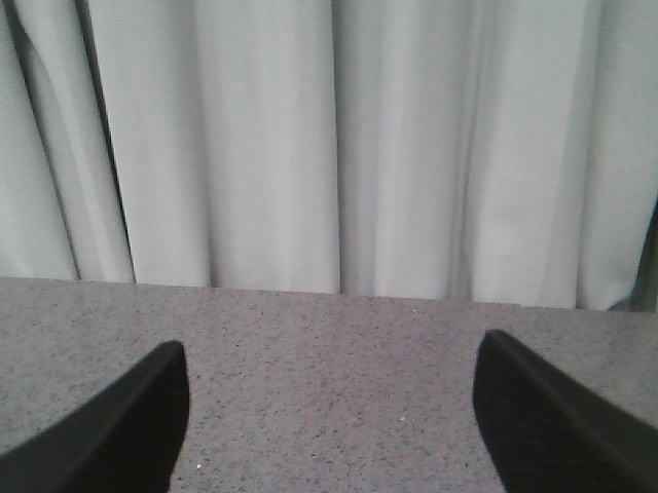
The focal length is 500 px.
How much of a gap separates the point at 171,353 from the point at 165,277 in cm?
57.4

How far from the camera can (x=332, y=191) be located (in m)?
0.59

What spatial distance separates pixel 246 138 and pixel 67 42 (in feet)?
0.68

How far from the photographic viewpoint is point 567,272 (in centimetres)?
62.0

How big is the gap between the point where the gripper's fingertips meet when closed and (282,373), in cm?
40.6

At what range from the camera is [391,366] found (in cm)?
51.9

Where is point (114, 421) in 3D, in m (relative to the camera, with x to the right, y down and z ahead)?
(-0.034, 0.029, 0.080)

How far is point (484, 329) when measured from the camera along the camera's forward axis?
0.58 m

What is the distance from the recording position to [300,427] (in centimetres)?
44.3

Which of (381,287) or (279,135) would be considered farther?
(381,287)

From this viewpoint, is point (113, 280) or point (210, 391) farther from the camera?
point (113, 280)

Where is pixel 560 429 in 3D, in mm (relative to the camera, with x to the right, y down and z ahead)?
(35, 30, 78)

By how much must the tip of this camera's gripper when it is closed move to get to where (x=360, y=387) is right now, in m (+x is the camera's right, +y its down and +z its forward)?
(0.026, 0.116, 0.373)

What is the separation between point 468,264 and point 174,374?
22.92 inches

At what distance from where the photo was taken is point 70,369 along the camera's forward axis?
504mm

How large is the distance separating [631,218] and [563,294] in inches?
4.71

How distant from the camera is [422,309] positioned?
614 millimetres

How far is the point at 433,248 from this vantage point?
2.030 feet

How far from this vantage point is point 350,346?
545mm

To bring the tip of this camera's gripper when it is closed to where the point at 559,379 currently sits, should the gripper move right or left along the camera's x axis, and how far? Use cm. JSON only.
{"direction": "right", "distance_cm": 3.9}

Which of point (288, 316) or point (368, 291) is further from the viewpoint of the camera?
point (368, 291)

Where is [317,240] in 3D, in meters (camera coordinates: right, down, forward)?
(-0.019, 0.006, 0.613)

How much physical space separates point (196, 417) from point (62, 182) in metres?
0.34

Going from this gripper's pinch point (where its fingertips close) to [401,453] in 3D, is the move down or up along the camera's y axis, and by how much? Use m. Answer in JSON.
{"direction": "down", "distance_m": 0.150}

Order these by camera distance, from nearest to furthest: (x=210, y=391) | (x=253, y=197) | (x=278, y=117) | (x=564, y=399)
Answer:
1. (x=564, y=399)
2. (x=210, y=391)
3. (x=278, y=117)
4. (x=253, y=197)

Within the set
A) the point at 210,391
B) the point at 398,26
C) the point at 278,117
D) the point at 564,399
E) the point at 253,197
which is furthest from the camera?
the point at 253,197

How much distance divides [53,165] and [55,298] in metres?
0.16
